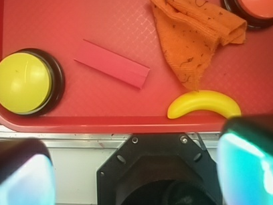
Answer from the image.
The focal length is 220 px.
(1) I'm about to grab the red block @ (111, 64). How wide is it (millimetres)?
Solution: 27 mm
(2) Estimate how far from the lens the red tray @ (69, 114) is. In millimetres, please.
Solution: 281 mm
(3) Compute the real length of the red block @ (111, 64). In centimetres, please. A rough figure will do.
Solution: 9 cm
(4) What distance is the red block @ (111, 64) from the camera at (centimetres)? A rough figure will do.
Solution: 27 cm
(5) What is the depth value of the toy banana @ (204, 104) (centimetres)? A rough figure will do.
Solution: 26 cm
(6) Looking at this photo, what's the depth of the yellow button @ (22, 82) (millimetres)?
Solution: 247 mm
